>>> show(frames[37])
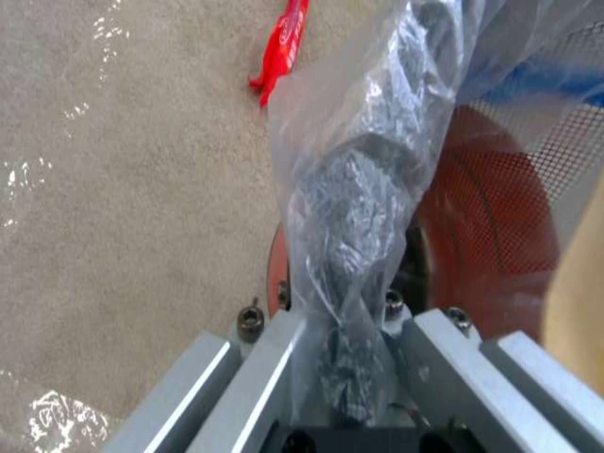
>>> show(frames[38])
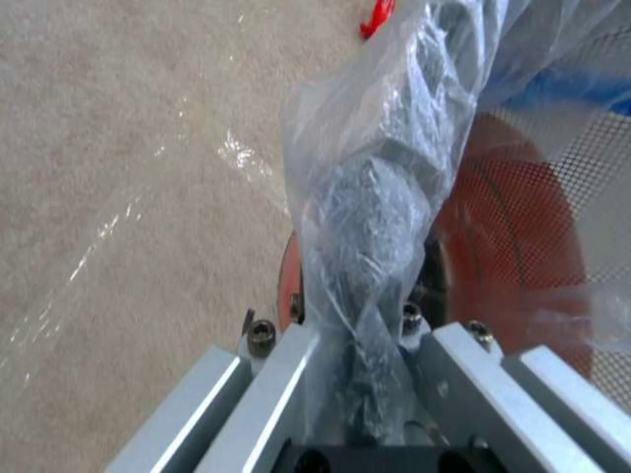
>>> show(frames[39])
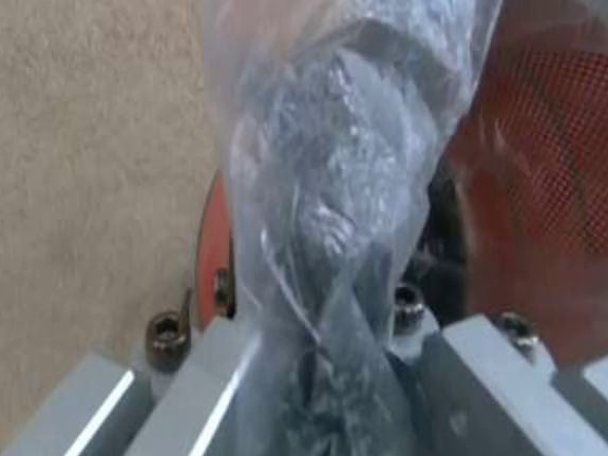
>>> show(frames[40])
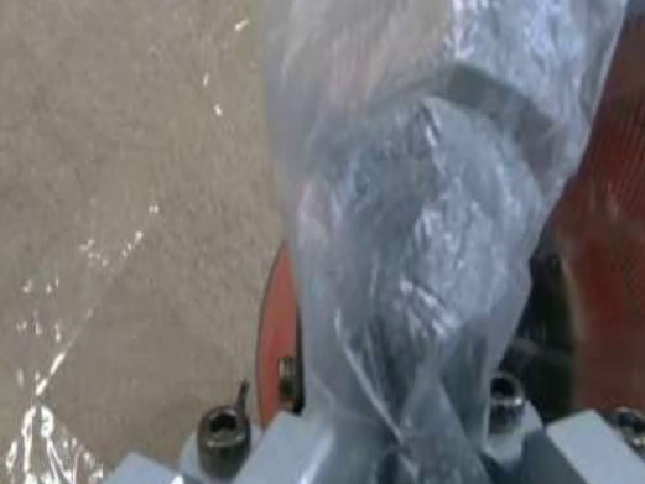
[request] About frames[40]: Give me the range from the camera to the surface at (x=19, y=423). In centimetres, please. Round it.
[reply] 37
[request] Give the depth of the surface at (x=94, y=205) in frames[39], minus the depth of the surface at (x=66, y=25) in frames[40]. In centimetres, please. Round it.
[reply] -8
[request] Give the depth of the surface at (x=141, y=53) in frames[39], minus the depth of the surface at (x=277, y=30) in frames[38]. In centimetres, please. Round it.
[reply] -22
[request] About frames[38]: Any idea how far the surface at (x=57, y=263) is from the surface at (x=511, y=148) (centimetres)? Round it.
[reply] 46
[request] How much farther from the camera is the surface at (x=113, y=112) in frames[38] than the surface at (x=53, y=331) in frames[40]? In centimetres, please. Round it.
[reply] 6
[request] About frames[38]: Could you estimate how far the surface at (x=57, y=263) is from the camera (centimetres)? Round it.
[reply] 38
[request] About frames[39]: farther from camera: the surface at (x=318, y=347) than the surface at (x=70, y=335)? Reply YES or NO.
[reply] NO
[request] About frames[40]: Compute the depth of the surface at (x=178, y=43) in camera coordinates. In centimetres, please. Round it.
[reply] 48
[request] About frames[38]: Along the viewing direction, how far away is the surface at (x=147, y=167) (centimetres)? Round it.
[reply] 45
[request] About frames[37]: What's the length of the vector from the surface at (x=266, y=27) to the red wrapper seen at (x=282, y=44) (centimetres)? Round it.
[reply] 7
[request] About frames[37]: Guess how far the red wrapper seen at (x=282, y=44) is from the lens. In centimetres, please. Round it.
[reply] 49
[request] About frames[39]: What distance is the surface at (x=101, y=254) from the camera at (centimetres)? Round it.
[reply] 37
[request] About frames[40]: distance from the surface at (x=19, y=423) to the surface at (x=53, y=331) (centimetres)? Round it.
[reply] 5
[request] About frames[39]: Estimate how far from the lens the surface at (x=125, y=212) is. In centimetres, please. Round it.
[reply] 39
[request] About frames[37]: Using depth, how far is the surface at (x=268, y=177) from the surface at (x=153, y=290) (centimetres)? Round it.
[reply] 20
